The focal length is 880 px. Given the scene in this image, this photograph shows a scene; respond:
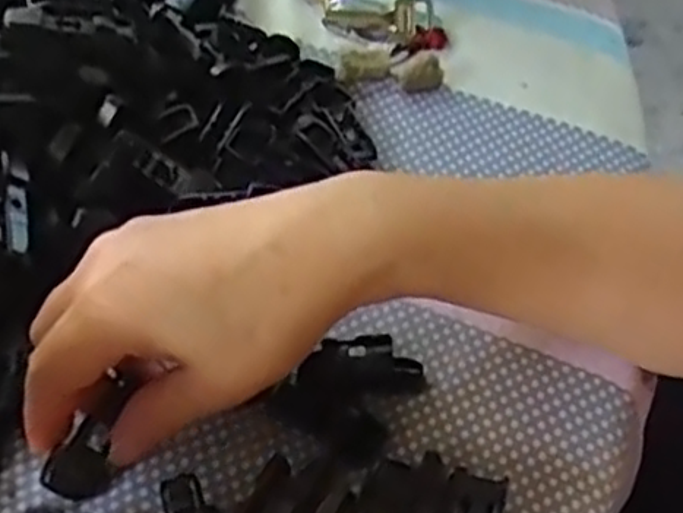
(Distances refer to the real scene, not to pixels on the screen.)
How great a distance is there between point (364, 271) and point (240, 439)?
0.305 ft

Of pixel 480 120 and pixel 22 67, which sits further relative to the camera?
pixel 480 120

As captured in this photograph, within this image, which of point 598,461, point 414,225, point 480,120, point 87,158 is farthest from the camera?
point 480,120

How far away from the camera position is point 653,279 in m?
0.30

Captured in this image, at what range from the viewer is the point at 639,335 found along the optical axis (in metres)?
0.32

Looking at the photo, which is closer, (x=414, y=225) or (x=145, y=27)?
(x=414, y=225)

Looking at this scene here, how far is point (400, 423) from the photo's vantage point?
0.33 metres

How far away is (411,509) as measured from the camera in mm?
291

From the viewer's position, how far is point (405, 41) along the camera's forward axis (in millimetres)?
458

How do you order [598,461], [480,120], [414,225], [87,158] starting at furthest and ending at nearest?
[480,120]
[87,158]
[598,461]
[414,225]

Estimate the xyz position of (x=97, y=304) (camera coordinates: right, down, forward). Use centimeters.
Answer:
(-7.2, 1.5, 28.1)

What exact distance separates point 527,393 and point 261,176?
142mm

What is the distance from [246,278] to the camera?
274 mm

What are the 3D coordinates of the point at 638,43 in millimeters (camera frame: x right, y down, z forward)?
(565, -409, 1649)

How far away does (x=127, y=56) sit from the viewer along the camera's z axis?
0.39m

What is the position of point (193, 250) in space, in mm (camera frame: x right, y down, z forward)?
(-44, -1, 283)

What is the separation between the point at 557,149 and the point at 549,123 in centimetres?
1.7

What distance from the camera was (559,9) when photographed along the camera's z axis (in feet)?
1.53

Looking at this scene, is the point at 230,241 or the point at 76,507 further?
the point at 76,507

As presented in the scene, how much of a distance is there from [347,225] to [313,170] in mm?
112

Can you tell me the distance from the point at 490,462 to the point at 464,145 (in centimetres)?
15.8

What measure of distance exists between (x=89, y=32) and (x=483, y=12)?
7.46 inches

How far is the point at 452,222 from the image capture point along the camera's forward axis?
282 millimetres
